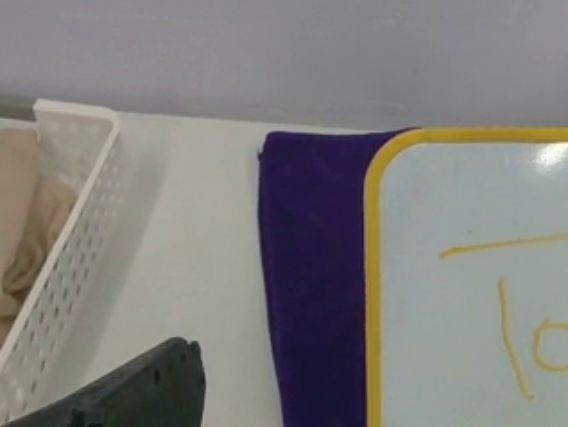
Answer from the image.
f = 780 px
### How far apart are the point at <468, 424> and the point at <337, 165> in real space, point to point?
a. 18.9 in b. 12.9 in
b

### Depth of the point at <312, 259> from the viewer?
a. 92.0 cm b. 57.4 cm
b

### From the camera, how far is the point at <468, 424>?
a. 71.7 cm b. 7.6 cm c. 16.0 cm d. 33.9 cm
d

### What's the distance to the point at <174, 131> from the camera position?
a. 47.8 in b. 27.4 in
b

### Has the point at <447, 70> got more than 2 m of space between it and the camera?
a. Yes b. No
b

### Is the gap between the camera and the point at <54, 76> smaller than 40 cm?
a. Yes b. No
b

